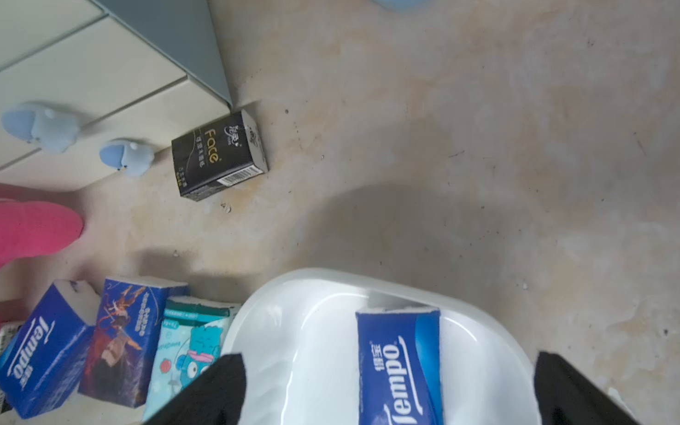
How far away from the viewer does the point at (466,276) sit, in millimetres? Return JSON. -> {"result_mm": 206}
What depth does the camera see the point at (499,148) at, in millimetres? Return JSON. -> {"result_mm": 211}
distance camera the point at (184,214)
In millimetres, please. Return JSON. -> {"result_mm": 276}
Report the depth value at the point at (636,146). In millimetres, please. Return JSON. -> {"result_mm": 186}
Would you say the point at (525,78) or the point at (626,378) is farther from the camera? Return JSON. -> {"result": "point at (525,78)"}
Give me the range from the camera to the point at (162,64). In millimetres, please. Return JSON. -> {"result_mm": 205}
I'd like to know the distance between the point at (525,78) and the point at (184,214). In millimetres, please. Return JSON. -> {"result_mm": 289}
